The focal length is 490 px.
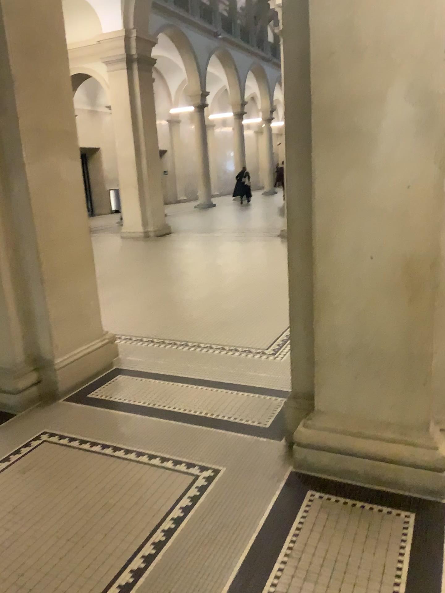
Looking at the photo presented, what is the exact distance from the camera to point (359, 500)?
2.27m

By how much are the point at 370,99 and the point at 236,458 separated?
1892mm

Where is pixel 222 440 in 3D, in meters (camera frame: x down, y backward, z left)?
(0.87, -2.86, -0.01)

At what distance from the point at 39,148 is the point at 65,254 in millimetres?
742

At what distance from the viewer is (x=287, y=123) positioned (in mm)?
2432

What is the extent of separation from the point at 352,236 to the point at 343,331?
46 centimetres

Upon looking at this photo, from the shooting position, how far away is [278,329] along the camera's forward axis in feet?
15.5

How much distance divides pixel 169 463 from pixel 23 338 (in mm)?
1491

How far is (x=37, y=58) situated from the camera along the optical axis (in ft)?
10.5

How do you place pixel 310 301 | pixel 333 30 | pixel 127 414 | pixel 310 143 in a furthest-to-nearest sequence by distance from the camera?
pixel 127 414 → pixel 310 301 → pixel 310 143 → pixel 333 30

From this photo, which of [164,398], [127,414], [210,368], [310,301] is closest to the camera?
[310,301]

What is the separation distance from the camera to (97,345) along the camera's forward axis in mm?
3916

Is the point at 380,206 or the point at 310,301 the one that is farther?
the point at 310,301

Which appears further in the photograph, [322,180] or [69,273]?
[69,273]

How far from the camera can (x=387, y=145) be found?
6.77 ft

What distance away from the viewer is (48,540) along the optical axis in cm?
213

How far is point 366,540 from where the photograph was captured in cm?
204

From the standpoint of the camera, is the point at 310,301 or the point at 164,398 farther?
the point at 164,398

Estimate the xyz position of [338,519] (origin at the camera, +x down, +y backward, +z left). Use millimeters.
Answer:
(1007, -2166, -514)

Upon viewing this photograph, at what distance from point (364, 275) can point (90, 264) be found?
231cm

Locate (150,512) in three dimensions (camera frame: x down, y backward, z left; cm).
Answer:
(102, -227, 33)

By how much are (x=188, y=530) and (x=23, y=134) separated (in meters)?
2.61

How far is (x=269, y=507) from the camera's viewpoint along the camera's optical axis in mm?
2250
